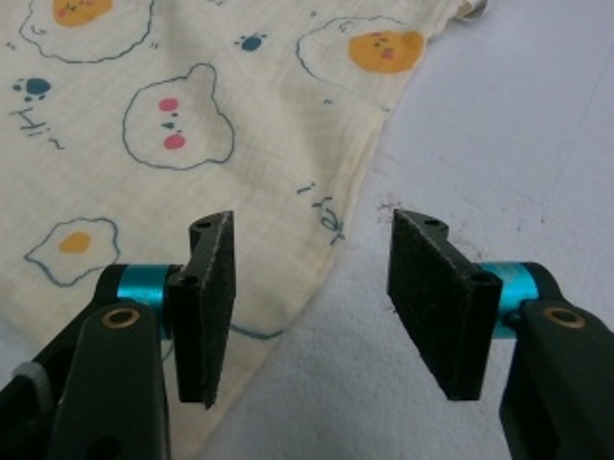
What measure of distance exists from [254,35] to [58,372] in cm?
18.6

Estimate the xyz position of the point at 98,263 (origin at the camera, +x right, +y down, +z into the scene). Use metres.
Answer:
(-0.066, 0.011, 0.127)

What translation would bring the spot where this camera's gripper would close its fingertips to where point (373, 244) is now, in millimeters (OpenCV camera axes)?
(23, -2, 31)

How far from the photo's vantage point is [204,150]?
16.2cm

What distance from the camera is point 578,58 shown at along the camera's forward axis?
215mm

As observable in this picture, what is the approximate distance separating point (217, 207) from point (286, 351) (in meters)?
0.06

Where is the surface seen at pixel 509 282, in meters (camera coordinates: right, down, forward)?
(0.036, 0.009, 0.078)

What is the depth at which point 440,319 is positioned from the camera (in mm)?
79

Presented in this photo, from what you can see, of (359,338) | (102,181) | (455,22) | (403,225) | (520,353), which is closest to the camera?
(520,353)

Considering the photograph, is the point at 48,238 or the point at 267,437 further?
the point at 48,238

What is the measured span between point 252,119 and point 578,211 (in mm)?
127

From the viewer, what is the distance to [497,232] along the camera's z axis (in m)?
0.15

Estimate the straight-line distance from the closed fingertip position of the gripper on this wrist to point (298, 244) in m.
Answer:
0.03

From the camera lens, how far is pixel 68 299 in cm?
12.3

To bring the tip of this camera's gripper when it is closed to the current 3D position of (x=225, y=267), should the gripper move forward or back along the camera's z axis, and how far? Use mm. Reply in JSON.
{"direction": "back", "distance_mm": 21}

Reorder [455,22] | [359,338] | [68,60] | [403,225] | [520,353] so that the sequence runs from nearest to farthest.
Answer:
[520,353] < [403,225] < [359,338] < [68,60] < [455,22]

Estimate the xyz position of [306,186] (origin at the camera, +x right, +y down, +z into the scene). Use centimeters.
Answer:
(-0.1, -1.6, 15.6)

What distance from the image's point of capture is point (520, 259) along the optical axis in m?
0.15

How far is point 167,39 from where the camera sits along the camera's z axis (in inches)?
7.70

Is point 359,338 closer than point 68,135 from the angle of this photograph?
Yes

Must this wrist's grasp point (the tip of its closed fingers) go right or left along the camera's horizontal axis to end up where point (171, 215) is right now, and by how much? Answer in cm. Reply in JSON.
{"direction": "left", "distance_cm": 4.5}

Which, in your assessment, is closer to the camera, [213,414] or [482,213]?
[213,414]

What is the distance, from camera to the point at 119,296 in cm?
7.5

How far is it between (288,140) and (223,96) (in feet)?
0.12

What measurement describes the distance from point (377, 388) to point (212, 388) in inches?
2.24

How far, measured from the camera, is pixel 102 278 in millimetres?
78

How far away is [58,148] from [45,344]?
82 millimetres
